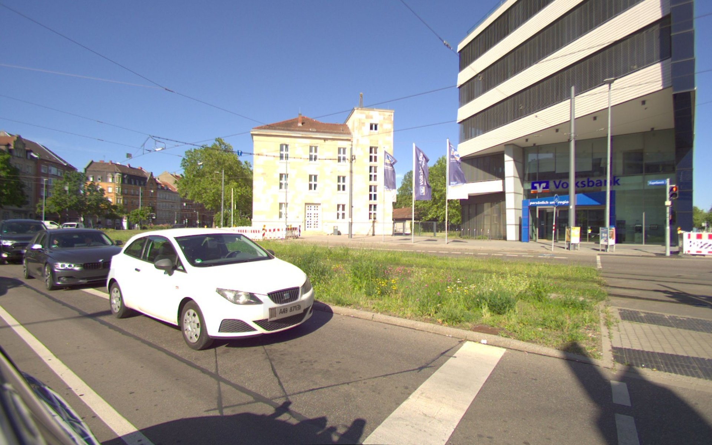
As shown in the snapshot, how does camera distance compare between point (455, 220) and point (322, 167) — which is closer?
point (322, 167)

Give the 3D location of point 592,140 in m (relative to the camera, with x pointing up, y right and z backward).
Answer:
(6.37, 19.59, -29.95)

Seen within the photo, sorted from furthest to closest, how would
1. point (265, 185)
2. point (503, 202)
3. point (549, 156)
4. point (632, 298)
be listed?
1. point (265, 185)
2. point (503, 202)
3. point (549, 156)
4. point (632, 298)

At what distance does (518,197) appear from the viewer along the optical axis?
1279 inches

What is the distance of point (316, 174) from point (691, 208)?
34.8m

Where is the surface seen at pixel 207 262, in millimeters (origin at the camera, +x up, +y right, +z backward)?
(-632, -2240, -5794)

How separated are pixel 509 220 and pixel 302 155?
25.3 metres

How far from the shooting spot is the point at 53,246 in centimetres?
998

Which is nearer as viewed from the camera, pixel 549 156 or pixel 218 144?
pixel 549 156

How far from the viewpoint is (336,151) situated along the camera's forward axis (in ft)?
153

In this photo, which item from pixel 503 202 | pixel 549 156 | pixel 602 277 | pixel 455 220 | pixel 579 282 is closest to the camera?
pixel 579 282

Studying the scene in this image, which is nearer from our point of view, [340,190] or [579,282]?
[579,282]

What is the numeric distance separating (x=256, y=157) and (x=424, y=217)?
132ft

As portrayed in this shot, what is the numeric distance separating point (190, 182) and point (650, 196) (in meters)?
62.6

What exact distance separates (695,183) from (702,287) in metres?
29.4

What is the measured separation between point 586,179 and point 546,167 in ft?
10.9

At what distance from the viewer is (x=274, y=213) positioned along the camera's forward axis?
45022 millimetres

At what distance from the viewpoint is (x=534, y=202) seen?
30.2 m

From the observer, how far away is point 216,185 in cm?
6852

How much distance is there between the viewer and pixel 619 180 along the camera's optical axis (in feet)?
93.5

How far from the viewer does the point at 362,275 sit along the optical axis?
294 inches

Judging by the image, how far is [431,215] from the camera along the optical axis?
69.2 meters

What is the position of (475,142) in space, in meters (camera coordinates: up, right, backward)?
(7.37, 12.03, -35.47)
